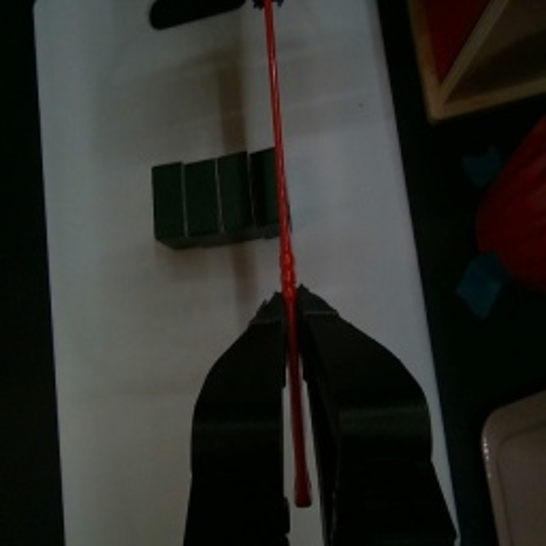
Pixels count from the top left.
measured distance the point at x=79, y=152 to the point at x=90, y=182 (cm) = 2
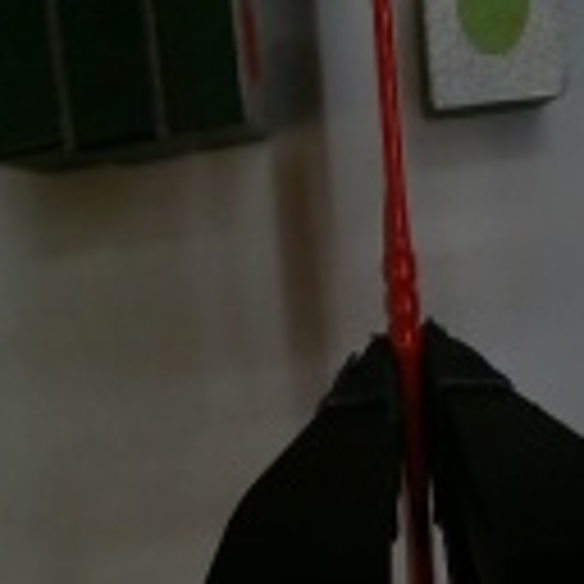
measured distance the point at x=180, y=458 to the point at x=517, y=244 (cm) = 11
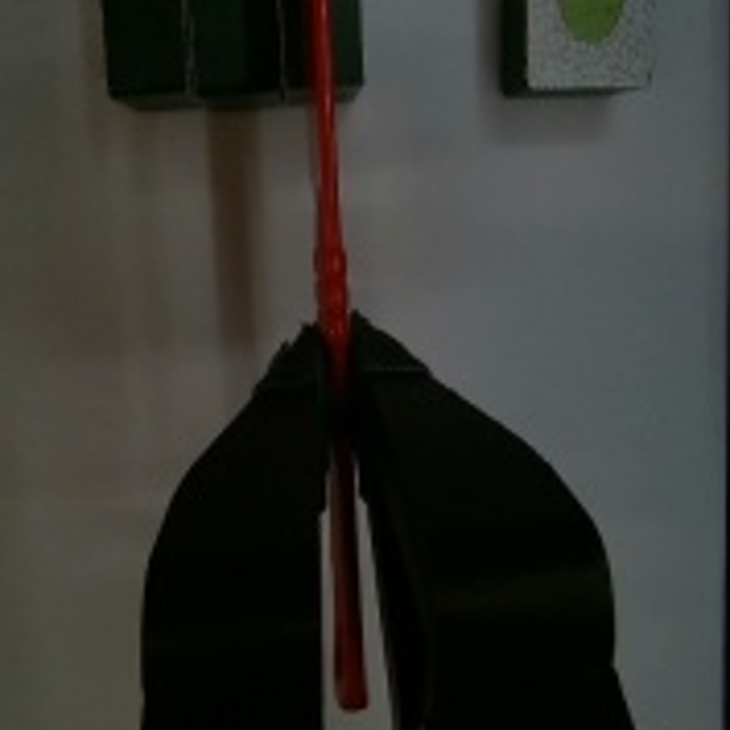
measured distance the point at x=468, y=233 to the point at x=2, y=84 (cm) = 15
